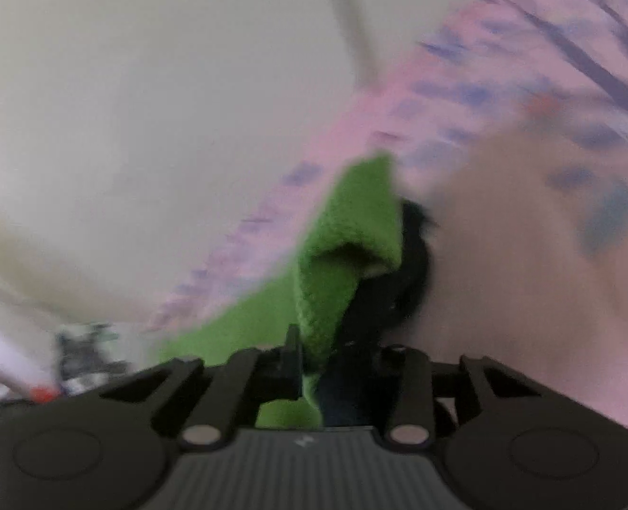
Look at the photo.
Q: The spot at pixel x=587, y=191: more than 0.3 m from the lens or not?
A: No
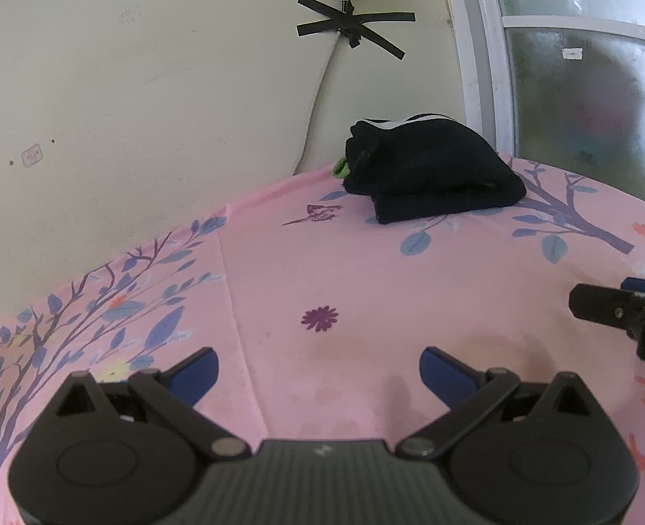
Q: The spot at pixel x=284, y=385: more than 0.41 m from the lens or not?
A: No
